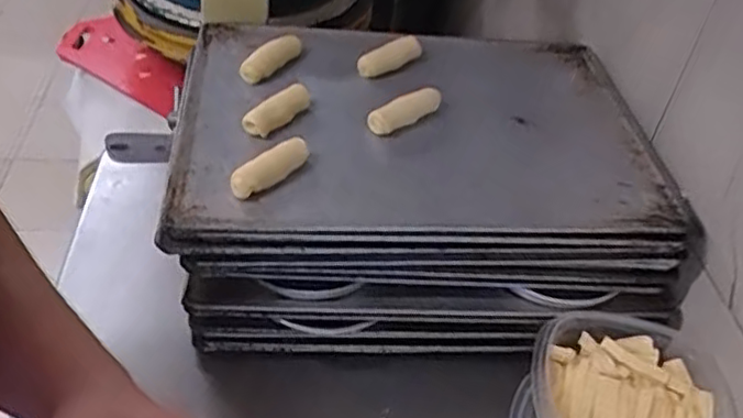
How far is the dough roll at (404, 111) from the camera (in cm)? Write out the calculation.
Endpoints: (369, 129), (440, 93)
Physical size ≈ 8.2 cm
Apparent size = √((440 − 369)² + (129 − 93)²) = 80 px
Focal length ≈ 700 px
Depth = focal length × physical size ÷ apparent size = 700 × 8.2 ÷ 80 = 71.7 cm
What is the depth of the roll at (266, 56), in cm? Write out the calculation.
Endpoints: (241, 78), (298, 37)
Physical size ≈ 7.6 cm
Apparent size = √((298 − 241)² + (78 − 37)²) = 70 px
Depth = focal length × physical size ÷ apparent size = 700 × 7.6 ÷ 70 = 76.0 cm
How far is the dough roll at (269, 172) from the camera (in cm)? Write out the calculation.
Endpoints: (232, 191), (307, 146)
Physical size ≈ 7.8 cm
Apparent size = √((307 − 232)² + (191 − 146)²) = 87 px
Depth = focal length × physical size ÷ apparent size = 700 × 7.8 ÷ 87 = 62.8 cm
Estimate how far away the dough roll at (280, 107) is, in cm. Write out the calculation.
Endpoints: (245, 131), (308, 91)
Physical size ≈ 7.3 cm
Apparent size = √((308 − 245)² + (131 − 91)²) = 75 px
Depth = focal length × physical size ÷ apparent size = 700 × 7.3 ÷ 75 = 68.1 cm
